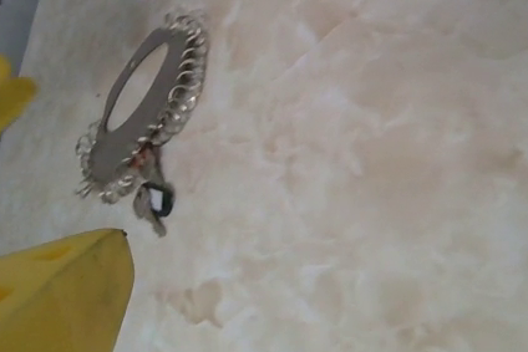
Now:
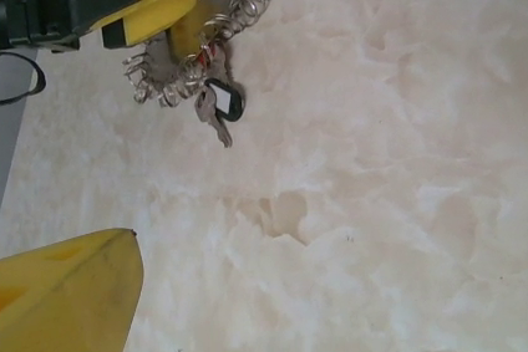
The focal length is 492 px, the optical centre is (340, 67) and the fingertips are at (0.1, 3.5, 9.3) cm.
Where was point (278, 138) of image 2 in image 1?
[199, 234]
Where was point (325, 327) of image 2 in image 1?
out of view
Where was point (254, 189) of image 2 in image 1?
[180, 282]
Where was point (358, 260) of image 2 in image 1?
[259, 336]
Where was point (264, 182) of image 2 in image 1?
[188, 275]
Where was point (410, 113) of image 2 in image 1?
[295, 205]
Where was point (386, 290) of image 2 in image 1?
out of view
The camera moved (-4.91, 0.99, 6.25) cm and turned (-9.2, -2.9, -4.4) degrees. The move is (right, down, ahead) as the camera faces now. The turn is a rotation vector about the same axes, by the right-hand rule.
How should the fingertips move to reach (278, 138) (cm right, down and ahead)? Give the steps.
Match in image 1: (199, 234)
Lens distortion: small
Without the rotation = (199, 234) rotated by (9.2, 2.9, 4.4) degrees = (222, 139)
Disparity in x = 222 − 278 = -56 px
Pixels from centre = 222 − 340 = -118 px
Depth = (focal length × move right − pixels from centre × move ahead) ÷ disparity = (492 × (-4.91) − (-118) × 6.25) ÷ (-56) = (-2415.72 − (-737.5)) ÷ (-56) = -1678.22 ÷ (-56) = 30.0 cm
Right of the camera = (x − centre x) × depth ÷ focal length = (278 − 340) × 30.0 ÷ 492 = -3.8 cm
Down from the camera = (y − centre y) × depth ÷ focal length = (138 − 67) × 30.0 ÷ 492 = 4.3 cm
From the fingertips = (right, down, depth) − fingertips = (-3.8, 4.3, 30.0) − (0.1, 3.5, 9.3) = (-3.9, 0.8, 20.7) cm
Between the fingers? no
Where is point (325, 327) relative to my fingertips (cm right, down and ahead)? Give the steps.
Match in image 1: out of view, so can't triangulate
Estimated depth ≈ 23.8 cm
Right of the camera = (x − centre x) × depth ÷ focal length = (325 − 340) × 23.8 ÷ 492 = -0.7 cm
Down from the camera = (y − centre y) × depth ÷ focal length = (327 − 67) × 23.8 ÷ 492 = 12.6 cm
From the fingertips = (right, down, depth) − fingertips = (-0.7, 12.6, 23.8) − (0.1, 3.5, 9.3) = (-0.8, 9.1, 14.5) cm
Between the fingers? no
